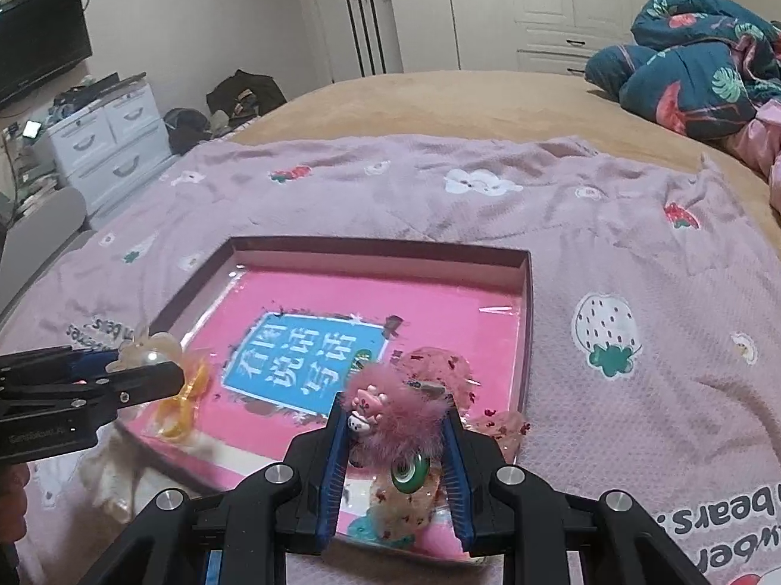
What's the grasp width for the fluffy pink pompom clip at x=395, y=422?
Approximately 3 cm.

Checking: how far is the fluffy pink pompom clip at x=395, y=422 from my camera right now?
Approximately 10 cm.

